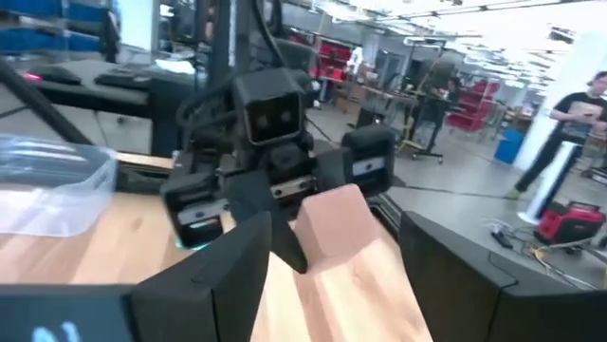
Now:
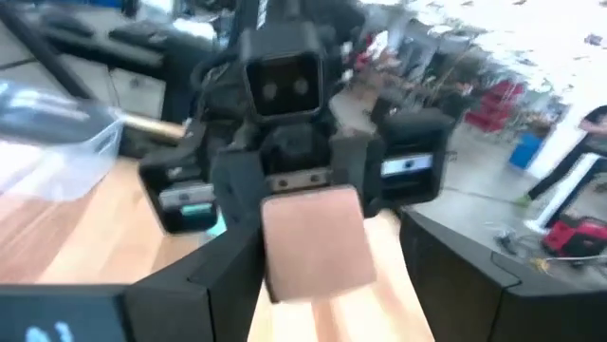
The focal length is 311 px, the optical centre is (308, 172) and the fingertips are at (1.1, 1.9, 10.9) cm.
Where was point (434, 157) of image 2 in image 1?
[386, 159]
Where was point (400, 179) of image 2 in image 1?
[363, 178]
